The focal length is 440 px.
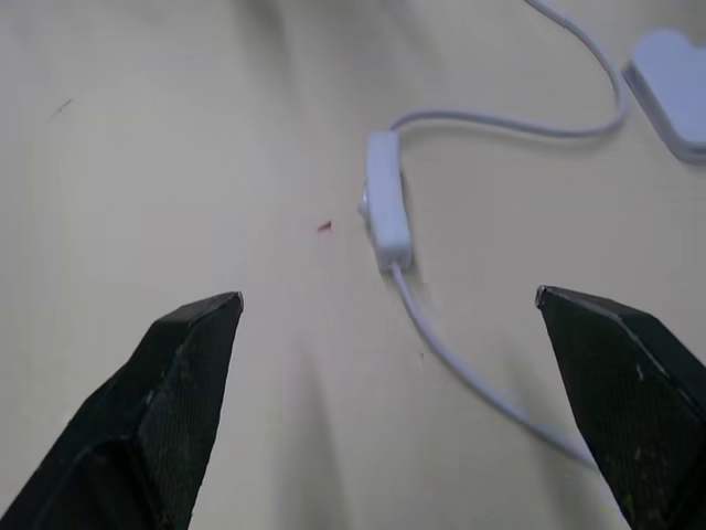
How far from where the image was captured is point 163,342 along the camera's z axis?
7.0 centimetres

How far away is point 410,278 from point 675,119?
6.37 inches

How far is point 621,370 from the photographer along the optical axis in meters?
0.072

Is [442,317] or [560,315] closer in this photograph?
[560,315]

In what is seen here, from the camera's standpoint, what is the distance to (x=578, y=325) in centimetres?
8.6

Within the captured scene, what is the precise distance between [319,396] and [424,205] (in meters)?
0.096

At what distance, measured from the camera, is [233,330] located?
99 millimetres

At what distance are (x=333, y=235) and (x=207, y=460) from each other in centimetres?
12.3

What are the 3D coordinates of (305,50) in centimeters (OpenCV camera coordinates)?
(-2.3, -11.9, 24.0)

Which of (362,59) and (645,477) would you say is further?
(362,59)

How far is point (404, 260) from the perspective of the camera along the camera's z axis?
0.593 feet

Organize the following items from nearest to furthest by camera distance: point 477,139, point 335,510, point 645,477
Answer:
point 645,477, point 335,510, point 477,139

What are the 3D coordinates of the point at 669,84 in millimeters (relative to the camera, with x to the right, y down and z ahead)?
(168, -94, 224)

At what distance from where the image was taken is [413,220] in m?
0.196

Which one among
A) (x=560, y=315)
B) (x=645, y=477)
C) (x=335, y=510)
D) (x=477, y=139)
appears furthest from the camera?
(x=477, y=139)

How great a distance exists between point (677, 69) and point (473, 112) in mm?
114

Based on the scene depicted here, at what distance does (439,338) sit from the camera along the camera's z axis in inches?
6.85

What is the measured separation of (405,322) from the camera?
0.176m

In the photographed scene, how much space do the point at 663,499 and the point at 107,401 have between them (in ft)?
0.266

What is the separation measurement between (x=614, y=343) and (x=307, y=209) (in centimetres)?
14.4

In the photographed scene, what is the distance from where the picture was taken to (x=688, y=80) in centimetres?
22.6

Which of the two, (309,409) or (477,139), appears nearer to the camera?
(309,409)

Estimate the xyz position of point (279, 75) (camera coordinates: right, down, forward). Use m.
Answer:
(-0.036, -0.101, 0.232)
